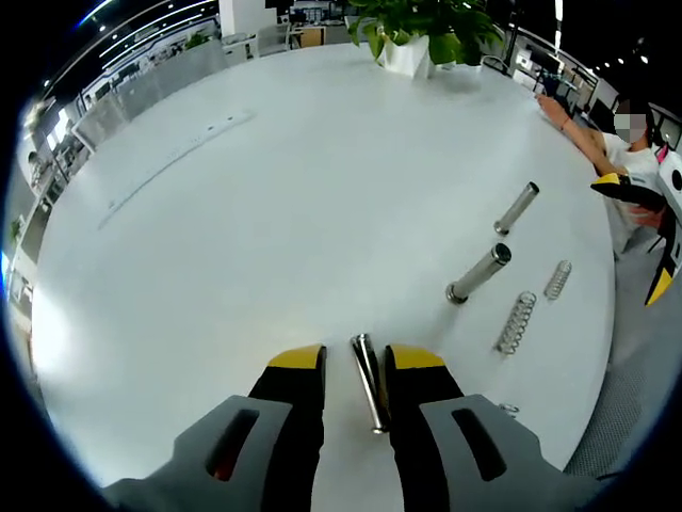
the point at (270, 299) camera depth: 13.9 cm
the metal pin at (369, 379) camera distance: 11.0 cm
the point at (532, 256) depth from viewpoint: 16.3 cm
the point at (473, 268) depth (from camera): 11.4 cm
closest to lens, the point at (385, 268) or the point at (422, 190): The point at (385, 268)
viewer distance to the point at (181, 361): 11.0 cm
